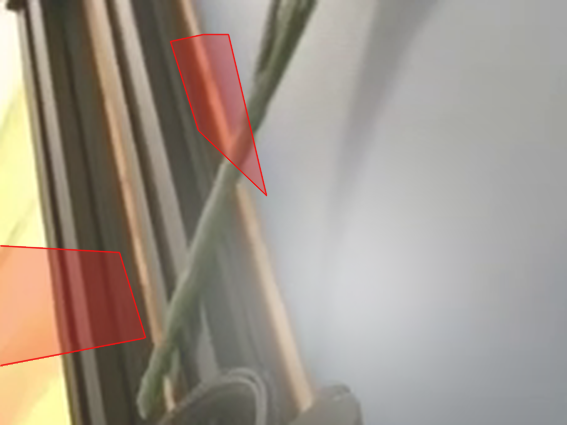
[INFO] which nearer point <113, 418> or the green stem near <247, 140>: The green stem near <247, 140>
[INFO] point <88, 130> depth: 303 millimetres
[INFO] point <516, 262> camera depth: 148 millimetres
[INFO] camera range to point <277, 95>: 222 millimetres
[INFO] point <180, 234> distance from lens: 211 millimetres
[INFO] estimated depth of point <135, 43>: 253 millimetres
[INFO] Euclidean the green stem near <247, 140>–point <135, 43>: 76 millimetres
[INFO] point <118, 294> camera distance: 261 millimetres
